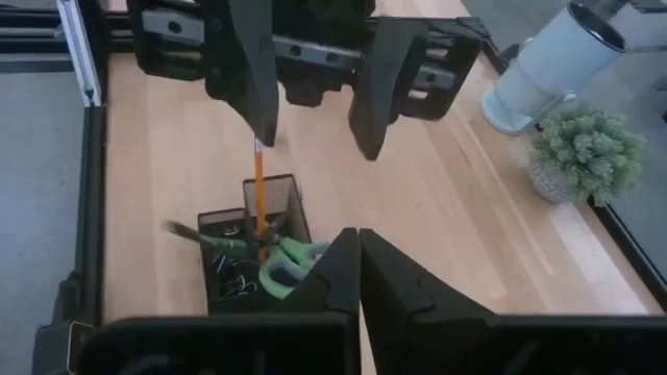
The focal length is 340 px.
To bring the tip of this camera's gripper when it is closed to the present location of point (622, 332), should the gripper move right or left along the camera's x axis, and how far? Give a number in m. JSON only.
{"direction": "right", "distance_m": 0.019}

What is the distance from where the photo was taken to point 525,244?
0.497 m

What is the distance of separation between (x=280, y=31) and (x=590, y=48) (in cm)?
49.1

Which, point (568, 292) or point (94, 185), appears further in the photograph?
point (568, 292)

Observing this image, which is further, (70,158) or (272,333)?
(70,158)

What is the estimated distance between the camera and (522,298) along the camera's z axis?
452mm

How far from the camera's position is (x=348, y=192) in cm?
48.0

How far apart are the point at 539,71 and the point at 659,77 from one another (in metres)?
2.917

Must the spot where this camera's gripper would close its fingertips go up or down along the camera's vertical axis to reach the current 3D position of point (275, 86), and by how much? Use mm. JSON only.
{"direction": "up", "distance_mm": 58}

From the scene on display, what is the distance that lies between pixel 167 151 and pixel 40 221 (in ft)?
0.532

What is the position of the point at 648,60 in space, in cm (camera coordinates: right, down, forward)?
(243.1, -97.3, 255.7)

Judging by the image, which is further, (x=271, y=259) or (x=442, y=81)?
(x=271, y=259)

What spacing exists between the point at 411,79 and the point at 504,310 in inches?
14.90

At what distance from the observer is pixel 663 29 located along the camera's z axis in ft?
9.419

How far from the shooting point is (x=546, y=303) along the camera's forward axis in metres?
0.455

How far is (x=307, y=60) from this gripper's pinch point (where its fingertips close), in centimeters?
12.5

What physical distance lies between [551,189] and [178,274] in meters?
0.540

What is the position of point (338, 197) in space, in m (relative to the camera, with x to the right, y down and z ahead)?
(0.010, 0.013, 0.473)

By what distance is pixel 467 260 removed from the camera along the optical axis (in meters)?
0.464

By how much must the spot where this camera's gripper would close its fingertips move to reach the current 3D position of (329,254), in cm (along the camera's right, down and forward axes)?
(-1.1, -0.3, -3.0)

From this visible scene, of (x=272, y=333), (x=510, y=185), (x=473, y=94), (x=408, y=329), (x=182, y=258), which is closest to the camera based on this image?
(x=272, y=333)

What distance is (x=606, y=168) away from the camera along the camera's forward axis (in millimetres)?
441

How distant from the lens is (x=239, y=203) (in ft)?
1.435

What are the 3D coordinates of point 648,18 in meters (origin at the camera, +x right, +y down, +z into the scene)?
(2.796, -1.495, 2.948)

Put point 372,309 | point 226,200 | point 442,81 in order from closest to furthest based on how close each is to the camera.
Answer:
point 372,309
point 442,81
point 226,200

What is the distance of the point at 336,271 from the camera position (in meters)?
0.071

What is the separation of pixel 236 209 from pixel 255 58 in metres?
0.281
